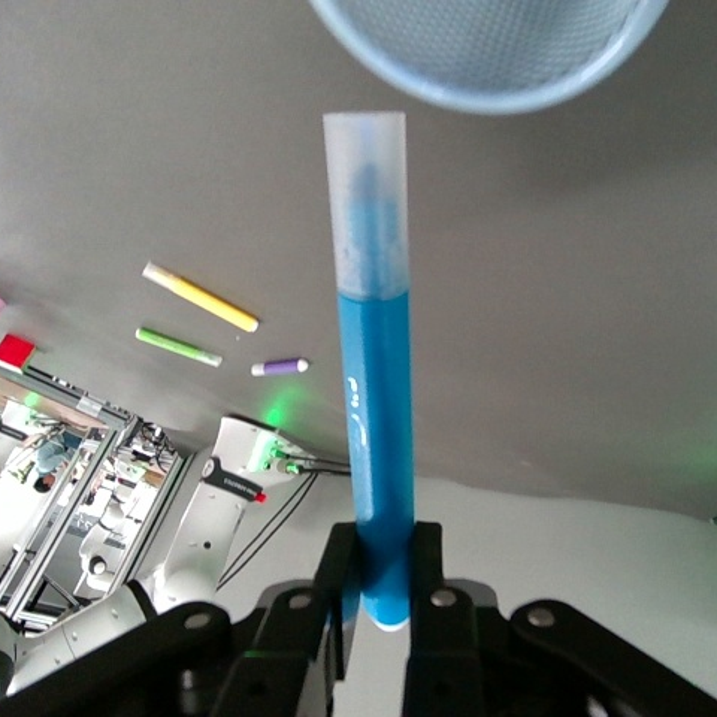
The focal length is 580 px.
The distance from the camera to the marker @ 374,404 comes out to 0.134 m.
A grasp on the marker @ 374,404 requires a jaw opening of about 0.016 m.
